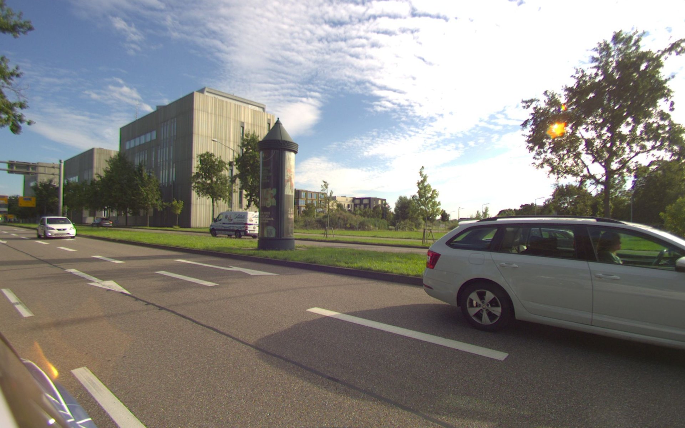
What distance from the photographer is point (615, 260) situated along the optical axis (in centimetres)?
391

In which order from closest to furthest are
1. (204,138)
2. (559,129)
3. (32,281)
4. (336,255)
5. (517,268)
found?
(517,268) → (32,281) → (336,255) → (559,129) → (204,138)

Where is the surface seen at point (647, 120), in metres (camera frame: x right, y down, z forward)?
(14.94, -4.33, 17.16)

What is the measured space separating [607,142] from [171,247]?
72.3ft

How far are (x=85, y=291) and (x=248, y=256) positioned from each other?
537 centimetres

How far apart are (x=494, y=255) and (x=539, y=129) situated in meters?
17.4

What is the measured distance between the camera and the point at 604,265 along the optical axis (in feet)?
12.4

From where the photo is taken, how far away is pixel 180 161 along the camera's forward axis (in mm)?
65418

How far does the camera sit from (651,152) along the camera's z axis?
1712 centimetres

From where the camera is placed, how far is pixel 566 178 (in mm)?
21654

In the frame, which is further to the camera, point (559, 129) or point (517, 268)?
point (559, 129)

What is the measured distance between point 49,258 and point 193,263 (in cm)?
621

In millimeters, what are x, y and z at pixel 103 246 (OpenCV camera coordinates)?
(-12106, 1724, 18461)

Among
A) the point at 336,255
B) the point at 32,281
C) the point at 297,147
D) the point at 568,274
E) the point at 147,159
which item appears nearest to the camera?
the point at 568,274

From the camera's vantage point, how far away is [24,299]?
6461 millimetres

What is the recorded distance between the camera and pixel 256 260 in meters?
11.7

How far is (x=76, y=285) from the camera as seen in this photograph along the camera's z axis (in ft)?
25.4

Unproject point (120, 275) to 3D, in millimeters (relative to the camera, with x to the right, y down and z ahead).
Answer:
(-5573, 1565, 9134)

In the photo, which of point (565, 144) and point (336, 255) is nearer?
point (336, 255)

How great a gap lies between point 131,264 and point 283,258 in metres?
4.85

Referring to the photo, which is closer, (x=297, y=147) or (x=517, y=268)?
(x=517, y=268)

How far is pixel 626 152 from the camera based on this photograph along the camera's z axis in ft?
63.2

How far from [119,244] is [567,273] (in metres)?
22.1
